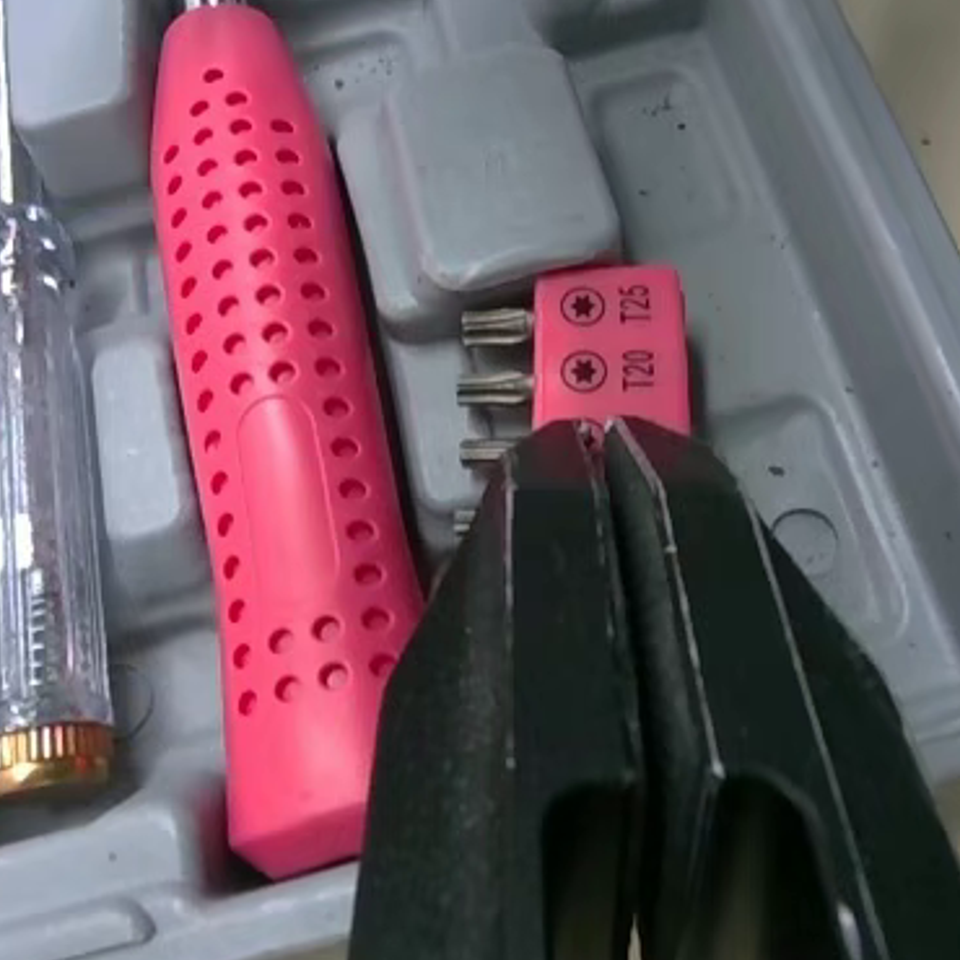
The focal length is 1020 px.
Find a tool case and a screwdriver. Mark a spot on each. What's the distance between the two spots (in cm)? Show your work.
Tool case: pixel (642, 14), depth ≈ 13.7 cm
Screwdriver: pixel (278, 393), depth ≈ 10.8 cm
Gap across the image ≈ 6.8 cm
Depth gap = 13.7 - 10.8 = 2.9 cm
Total distance = sqrt(gap across the image^2 + depth gap^2) = sqrt(6.8^2 + 2.9^2) = 7.4 cm
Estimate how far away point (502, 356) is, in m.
0.118
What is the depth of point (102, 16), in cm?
13.2
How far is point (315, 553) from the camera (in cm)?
10.2
